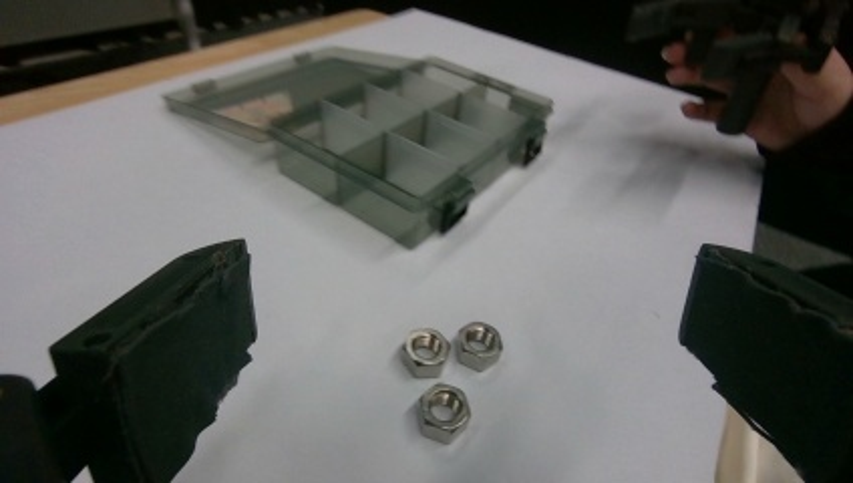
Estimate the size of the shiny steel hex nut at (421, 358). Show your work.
Actual size ≈ 2.4 cm
Edge pixels: (414, 377), (433, 330)
Apparent size = √((433 - 414)² + (377 - 330)²) = 51 px
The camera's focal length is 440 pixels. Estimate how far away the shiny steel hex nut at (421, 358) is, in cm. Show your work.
Depth = focal length · actual size / apparent size = 440 · 2.4 / 51 = 20.7 cm
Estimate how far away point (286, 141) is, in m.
0.290
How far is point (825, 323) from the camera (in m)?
0.061
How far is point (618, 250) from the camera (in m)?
0.299
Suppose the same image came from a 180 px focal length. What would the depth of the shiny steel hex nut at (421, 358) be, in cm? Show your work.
Depth = focal length · actual size / apparent size = 180 · 2.4 / 51 = 8.5 cm
